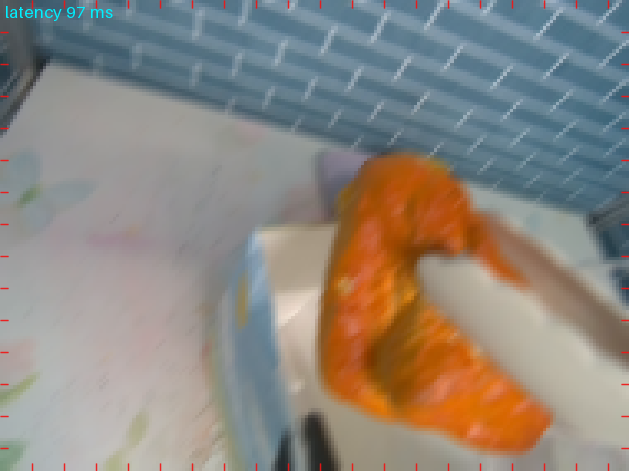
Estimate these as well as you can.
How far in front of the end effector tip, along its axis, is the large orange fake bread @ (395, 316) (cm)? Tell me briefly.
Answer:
Something like 3.3 centimetres.
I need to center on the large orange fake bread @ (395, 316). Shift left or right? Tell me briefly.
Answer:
Right!
